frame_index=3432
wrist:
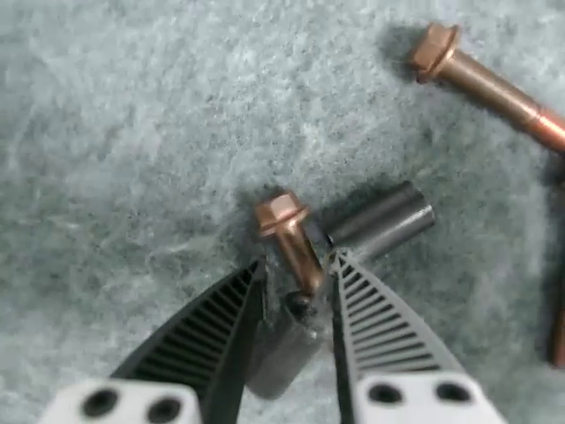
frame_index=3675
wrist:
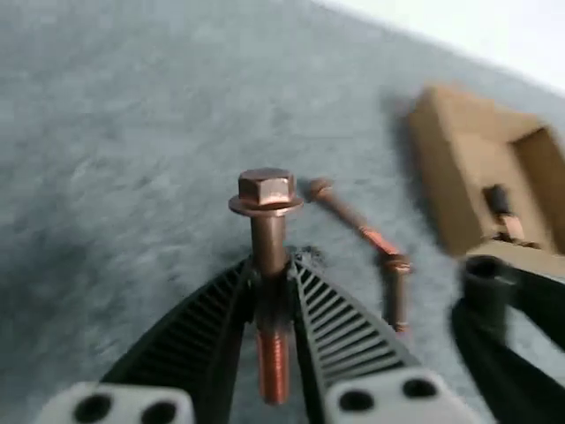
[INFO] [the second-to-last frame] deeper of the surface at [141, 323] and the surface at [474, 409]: the surface at [141, 323]
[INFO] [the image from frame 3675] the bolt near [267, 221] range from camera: 0.106m
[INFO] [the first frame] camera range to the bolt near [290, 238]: 0.134m
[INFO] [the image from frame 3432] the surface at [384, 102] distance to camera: 0.145m
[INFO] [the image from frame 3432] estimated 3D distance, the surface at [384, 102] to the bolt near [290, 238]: 0.061m
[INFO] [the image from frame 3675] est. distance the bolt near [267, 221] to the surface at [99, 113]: 0.191m
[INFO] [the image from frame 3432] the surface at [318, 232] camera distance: 0.144m
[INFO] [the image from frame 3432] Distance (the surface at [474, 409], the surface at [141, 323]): 0.112m
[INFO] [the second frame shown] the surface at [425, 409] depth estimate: 0.068m
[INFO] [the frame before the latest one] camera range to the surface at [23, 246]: 0.140m
